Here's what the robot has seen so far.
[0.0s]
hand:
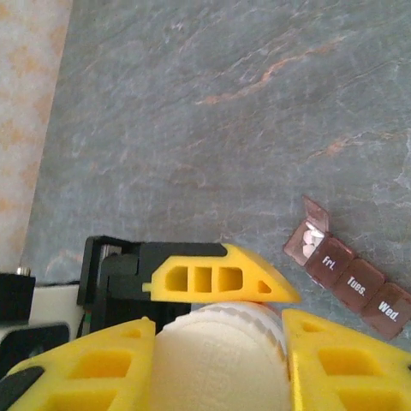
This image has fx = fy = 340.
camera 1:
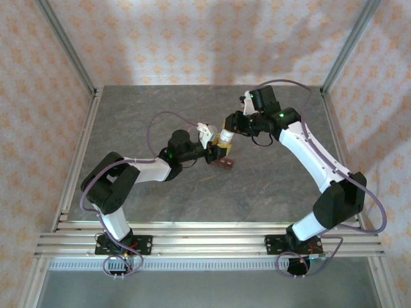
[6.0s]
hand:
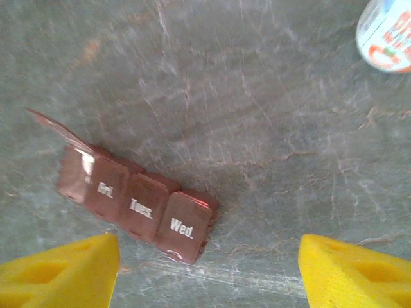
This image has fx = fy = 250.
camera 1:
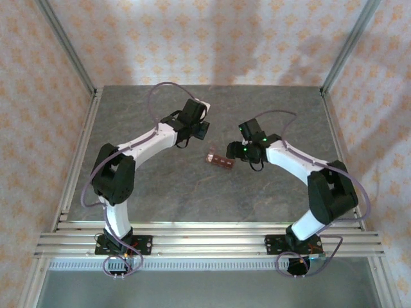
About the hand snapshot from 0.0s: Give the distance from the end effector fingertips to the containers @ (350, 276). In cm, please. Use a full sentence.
From the end effector fingertips to the containers @ (350, 276) it is 20.9 centimeters.

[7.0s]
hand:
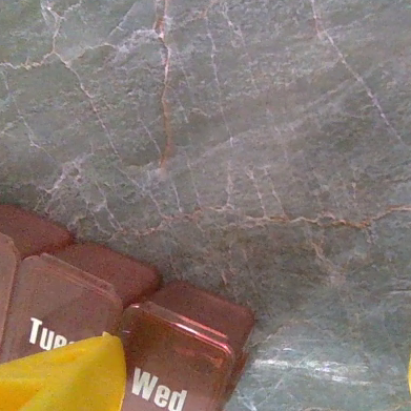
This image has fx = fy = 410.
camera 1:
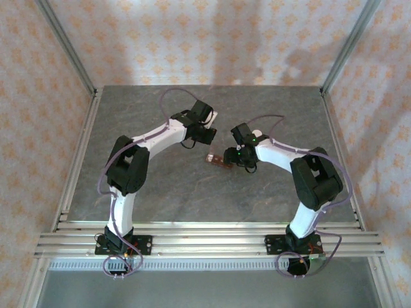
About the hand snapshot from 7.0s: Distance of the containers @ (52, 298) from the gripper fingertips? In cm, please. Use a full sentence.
The gap from the gripper tips to the containers @ (52, 298) is around 5.2 centimeters.

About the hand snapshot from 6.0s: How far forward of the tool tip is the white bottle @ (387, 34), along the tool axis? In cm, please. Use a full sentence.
Along the tool axis, the white bottle @ (387, 34) sits beyond the tool tip by 4.6 centimeters.

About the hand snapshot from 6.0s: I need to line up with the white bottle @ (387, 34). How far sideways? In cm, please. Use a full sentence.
The left-right offset of the white bottle @ (387, 34) with respect to the end effector is 7.4 centimeters right.

